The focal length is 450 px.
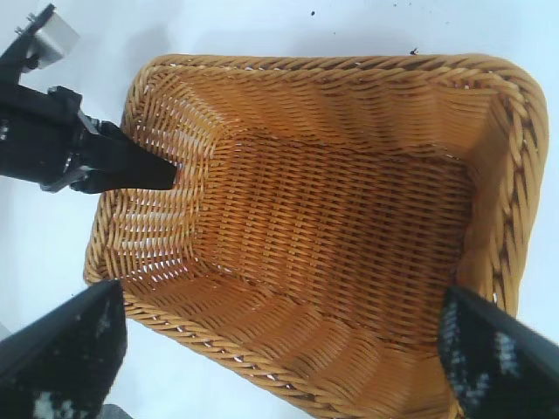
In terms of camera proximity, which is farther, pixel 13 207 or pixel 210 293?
pixel 13 207

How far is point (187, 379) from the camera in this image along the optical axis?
41.3 centimetres

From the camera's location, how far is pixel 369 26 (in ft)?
1.16

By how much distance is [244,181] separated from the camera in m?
0.39

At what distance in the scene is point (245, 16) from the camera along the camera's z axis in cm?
42.1

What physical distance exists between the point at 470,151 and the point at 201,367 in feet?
0.95

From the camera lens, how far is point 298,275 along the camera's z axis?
352 mm

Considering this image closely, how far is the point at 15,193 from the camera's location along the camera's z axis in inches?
23.52

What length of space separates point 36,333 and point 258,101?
0.27m

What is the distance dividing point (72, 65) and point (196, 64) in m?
0.31

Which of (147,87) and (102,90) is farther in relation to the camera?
(102,90)

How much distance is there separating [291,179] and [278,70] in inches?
4.13

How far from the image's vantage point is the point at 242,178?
39.5 centimetres

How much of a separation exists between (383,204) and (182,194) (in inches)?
6.65

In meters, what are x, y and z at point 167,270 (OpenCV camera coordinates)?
(-0.093, 0.062, 0.371)

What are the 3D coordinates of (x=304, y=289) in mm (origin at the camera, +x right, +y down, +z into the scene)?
(18, 72, 347)

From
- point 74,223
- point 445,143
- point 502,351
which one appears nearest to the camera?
point 502,351

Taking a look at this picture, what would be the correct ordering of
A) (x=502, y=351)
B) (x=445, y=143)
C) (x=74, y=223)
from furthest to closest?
(x=74, y=223) → (x=445, y=143) → (x=502, y=351)

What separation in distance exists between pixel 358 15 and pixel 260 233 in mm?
191

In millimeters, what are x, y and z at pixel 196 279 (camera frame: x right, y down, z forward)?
(-68, 69, 370)

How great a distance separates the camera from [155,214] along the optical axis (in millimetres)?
370

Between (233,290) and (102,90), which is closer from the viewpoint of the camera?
(233,290)

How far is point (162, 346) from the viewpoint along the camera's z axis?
17.14 inches
